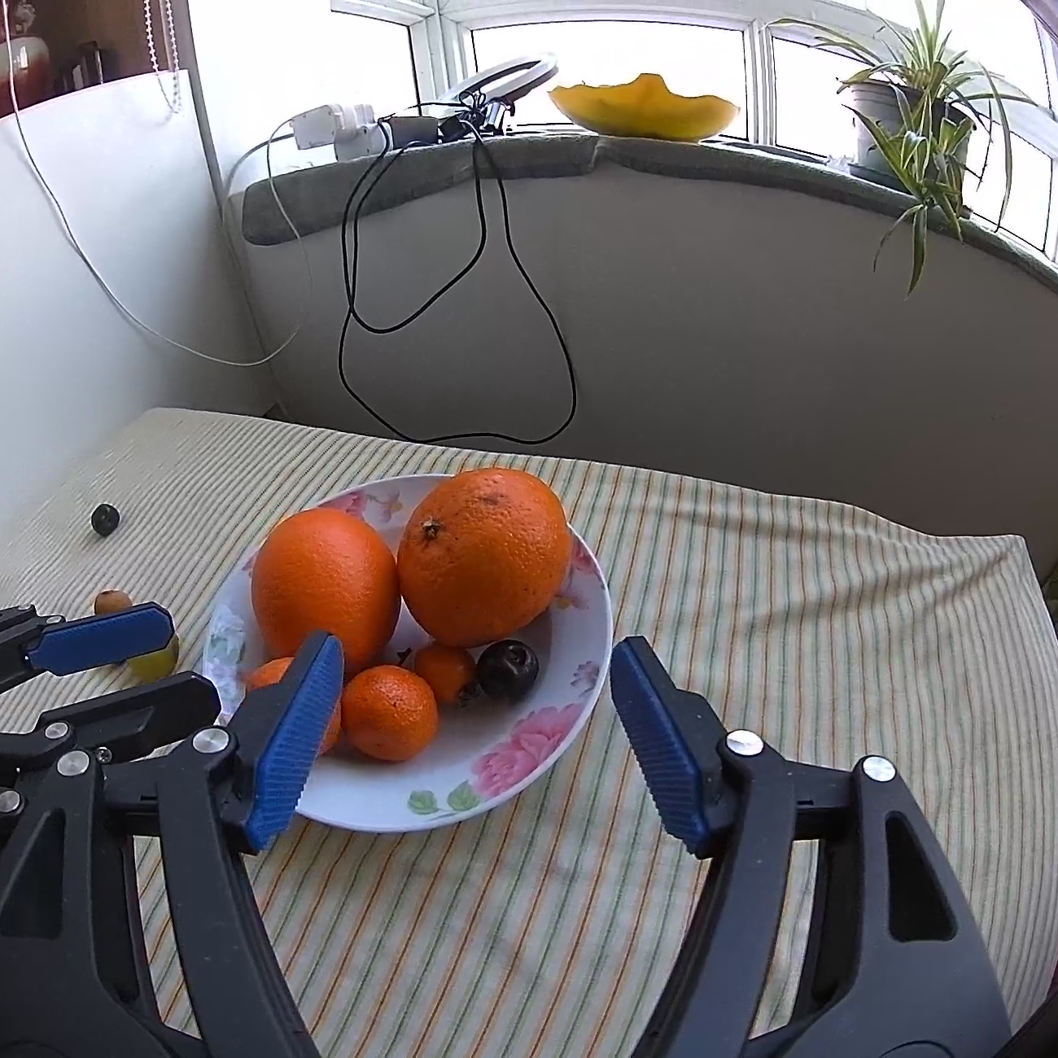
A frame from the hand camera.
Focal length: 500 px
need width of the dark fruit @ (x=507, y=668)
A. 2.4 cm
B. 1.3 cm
A
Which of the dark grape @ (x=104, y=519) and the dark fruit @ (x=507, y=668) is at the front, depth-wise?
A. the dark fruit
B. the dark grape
A
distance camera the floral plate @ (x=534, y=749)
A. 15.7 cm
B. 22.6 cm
A
